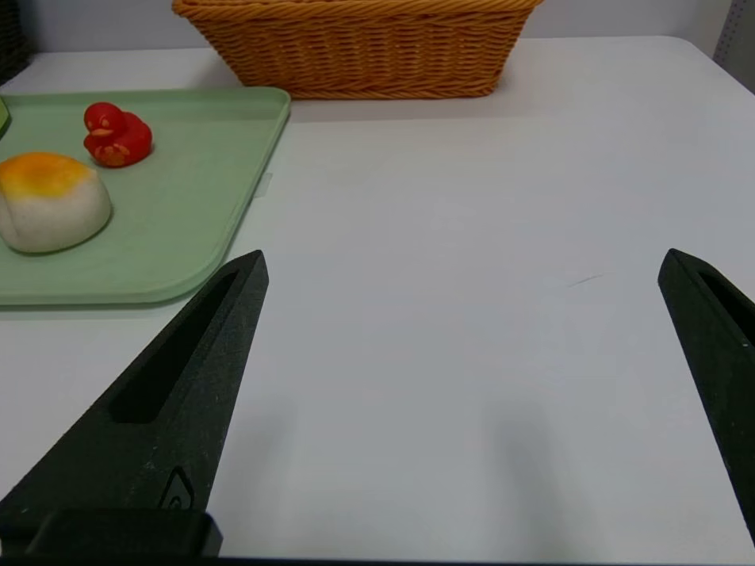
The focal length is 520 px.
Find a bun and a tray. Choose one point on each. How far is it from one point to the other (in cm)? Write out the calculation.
Bun: at (47, 201), depth ≈ 28.4 cm
Tray: at (223, 199), depth ≈ 33.7 cm
Difference in the image plane ≈ 7.9 cm
Depth difference = 33.7 − 28.4 = 5.3 cm
Total distance = √(difference in the image plane² + depth difference²) = √(7.9² + 5.3²) = 9.5 cm
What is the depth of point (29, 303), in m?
0.264
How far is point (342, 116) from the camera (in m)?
0.427
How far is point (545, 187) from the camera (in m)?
0.343
